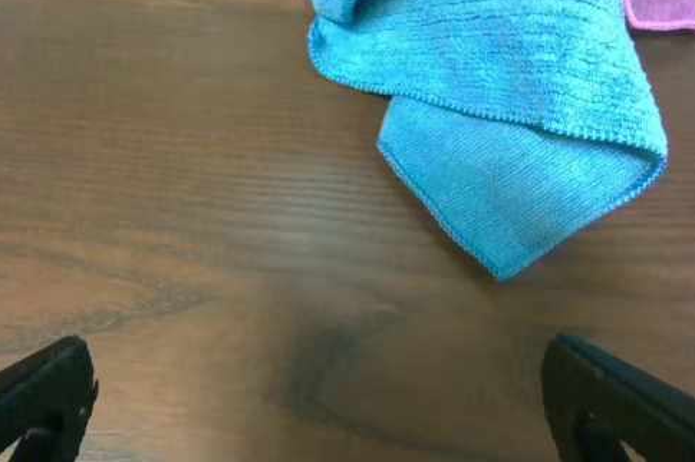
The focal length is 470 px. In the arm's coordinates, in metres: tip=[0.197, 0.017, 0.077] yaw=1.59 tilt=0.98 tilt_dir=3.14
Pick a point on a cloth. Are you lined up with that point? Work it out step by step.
Cloth: pixel (478, 33)
Spot straight below the gripper: (303, 424)
Gap right in the picture ~ 0.075 m
Gap up in the picture ~ 0.151 m
Picture right, in the arm's axes = (cos(yaw), sin(yaw)) = (cos(1.59), sin(1.59)) = (-0.019, 1.000)
Picture up, in the arm's axes = (-sin(yaw), cos(yaw)) = (-1.000, -0.019)
Move = gap right * picture right + gap up * picture up = 0.075 * (-0.019, 1.000) + 0.151 * (-1.000, -0.019) = (-0.152, 0.072) m
Target = tip + move = (0.197, 0.017) + (-0.152, 0.072) = (0.045, 0.089) m
Distance to move = sqrt((-0.152)**2 + 0.072**2) = 0.168 m
Lined up (within 0.02 m)? 0.168 >= 0.02, so no
